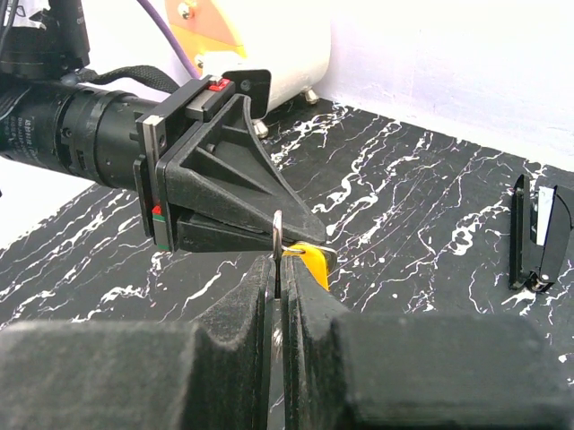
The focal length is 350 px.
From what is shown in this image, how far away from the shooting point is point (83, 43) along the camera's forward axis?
0.190 meters

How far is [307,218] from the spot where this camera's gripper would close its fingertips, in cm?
4.0

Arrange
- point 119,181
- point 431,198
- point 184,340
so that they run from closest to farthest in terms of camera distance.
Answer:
point 184,340, point 119,181, point 431,198

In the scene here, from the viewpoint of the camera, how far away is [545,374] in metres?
0.031

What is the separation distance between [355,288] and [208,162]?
0.273 metres

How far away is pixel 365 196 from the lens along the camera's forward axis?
0.492 m

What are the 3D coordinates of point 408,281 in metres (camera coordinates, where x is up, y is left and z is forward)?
(-0.071, -0.136, 0.396)

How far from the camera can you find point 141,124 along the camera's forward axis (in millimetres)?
157

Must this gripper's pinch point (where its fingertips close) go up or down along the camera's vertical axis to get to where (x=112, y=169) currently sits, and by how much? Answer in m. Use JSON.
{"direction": "up", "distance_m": 0.044}

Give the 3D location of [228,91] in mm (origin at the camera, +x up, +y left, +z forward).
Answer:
(80, 37, 221)

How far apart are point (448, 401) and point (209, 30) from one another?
574 millimetres

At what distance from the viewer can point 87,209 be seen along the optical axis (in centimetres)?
58.8

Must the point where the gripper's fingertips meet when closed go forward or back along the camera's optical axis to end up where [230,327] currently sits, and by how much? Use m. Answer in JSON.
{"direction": "back", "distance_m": 0.075}

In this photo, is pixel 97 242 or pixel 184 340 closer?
pixel 184 340

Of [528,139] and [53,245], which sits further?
[53,245]

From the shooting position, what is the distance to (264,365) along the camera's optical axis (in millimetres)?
100

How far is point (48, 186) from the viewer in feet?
2.022

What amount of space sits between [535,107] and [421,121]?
0.160 m

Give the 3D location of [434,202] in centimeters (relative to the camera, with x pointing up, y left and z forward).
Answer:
(2.0, -19.3, 46.3)

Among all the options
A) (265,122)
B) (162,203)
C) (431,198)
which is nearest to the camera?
(162,203)

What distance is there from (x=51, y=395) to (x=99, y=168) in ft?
0.647

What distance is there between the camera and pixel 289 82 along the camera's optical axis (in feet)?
1.880

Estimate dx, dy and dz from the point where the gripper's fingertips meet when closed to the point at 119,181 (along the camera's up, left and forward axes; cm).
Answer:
(3.8, 9.0, 5.5)

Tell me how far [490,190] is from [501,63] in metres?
0.161

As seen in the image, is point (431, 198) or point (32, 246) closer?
point (431, 198)

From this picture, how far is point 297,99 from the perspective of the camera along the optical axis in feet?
2.275

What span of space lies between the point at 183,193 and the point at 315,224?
0.218 feet
